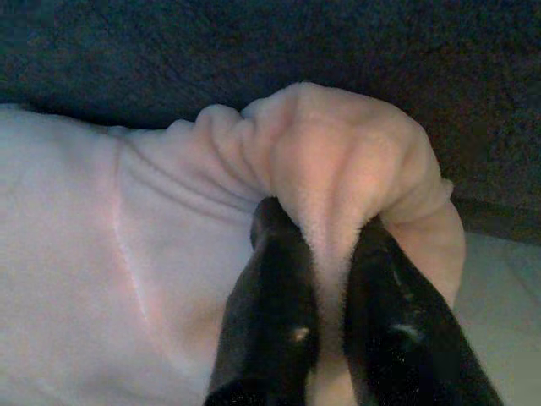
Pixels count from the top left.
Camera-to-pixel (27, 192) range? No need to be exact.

4 in.

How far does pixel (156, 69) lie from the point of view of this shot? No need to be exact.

4 in.

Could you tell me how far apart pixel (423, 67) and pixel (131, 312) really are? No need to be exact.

4 in.

